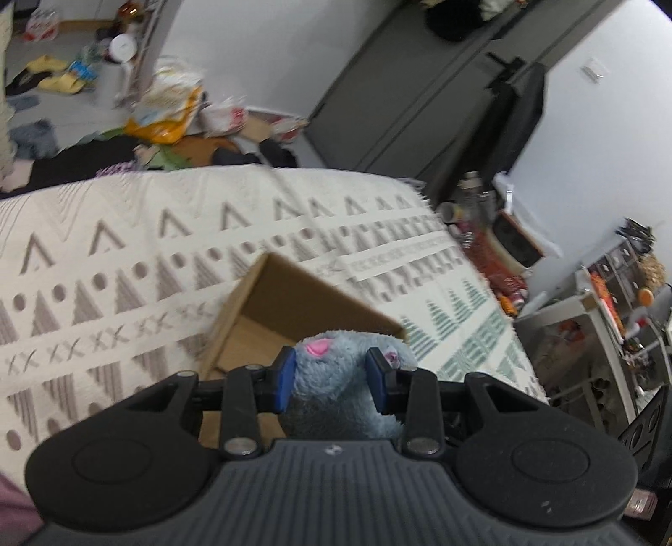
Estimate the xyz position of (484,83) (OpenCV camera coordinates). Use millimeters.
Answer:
(598, -769, 939)

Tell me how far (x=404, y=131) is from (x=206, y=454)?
141.0 cm

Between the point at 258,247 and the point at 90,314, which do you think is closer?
the point at 90,314

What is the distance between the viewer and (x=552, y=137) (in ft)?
2.696

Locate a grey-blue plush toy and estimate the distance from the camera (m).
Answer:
(336, 378), 0.135 m

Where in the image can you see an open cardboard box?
(261, 289)

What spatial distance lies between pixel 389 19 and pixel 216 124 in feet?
3.235

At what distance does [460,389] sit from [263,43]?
1.396m

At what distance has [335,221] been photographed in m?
0.491

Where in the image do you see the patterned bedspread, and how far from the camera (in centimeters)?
(125,261), 26.7 centimeters

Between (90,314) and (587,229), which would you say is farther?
(587,229)

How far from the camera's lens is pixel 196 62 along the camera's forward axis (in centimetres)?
91.6

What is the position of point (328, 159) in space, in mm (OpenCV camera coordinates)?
(-18, -625, 1544)

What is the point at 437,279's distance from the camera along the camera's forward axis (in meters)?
0.562

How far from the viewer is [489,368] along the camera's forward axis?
498 millimetres

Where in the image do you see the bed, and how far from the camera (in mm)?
[161,280], 281 mm

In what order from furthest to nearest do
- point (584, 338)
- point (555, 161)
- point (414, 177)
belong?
point (414, 177), point (555, 161), point (584, 338)

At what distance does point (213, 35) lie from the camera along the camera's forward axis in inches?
33.42

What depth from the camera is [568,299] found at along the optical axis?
0.595 meters

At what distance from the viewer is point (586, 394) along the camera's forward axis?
72.4 cm

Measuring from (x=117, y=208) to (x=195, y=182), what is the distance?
0.114 m
